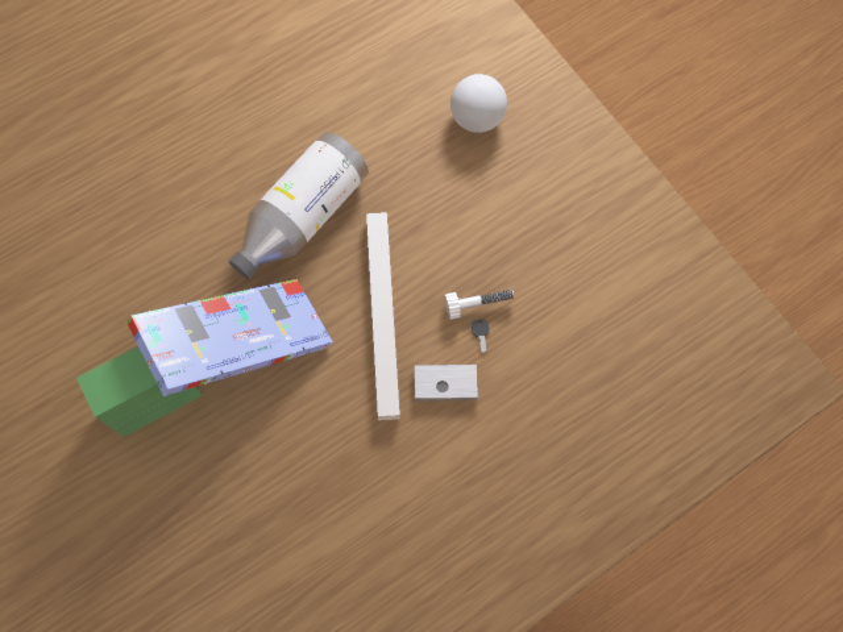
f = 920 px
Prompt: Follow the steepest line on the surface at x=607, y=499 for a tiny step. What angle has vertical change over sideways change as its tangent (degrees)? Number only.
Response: 0

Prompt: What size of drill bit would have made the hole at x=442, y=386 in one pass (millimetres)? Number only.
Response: 13

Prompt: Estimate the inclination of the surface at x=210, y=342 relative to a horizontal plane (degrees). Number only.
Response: 35

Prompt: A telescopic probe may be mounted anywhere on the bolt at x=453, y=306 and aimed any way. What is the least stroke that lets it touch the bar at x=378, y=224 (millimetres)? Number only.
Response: 59

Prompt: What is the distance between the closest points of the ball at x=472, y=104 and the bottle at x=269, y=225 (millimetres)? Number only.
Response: 123

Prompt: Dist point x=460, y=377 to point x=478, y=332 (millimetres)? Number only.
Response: 59

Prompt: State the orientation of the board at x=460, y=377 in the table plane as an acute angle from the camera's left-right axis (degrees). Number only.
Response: 1

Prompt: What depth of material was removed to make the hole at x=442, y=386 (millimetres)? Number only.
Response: 12

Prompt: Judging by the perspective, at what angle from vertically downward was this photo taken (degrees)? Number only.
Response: 19

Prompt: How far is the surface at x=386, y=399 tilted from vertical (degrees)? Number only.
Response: 90

